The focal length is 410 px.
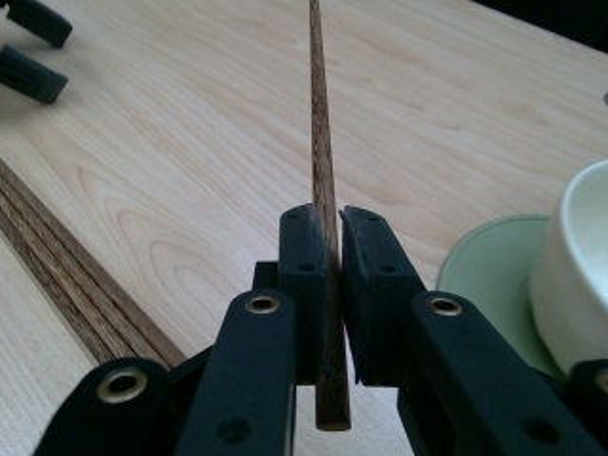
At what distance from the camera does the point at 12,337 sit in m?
0.177

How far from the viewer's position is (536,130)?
0.319 meters

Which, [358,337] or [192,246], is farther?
[192,246]

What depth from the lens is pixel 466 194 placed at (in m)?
0.264

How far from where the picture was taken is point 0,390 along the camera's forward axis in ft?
0.534

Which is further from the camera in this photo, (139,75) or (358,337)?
(139,75)

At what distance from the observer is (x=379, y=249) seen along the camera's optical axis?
0.085 meters

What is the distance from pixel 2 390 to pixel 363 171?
0.713 ft

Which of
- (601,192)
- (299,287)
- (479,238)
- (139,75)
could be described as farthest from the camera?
(139,75)

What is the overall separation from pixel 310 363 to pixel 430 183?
0.697 feet

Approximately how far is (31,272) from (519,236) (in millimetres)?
261

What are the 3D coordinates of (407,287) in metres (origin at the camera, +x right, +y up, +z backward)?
(0.019, -0.011, -0.077)

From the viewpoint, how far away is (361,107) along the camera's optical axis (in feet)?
1.039

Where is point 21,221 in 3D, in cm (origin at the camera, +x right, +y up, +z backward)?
(-14.9, 0.4, -21.4)

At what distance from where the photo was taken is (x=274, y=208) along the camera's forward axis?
241 millimetres

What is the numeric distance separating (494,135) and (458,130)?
0.089ft

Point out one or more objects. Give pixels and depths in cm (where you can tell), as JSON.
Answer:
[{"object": "green saucer", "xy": [485, 266], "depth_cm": 22.2}, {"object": "dark wooden chopstick", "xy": [322, 124]}]

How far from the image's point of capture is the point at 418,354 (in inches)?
2.64
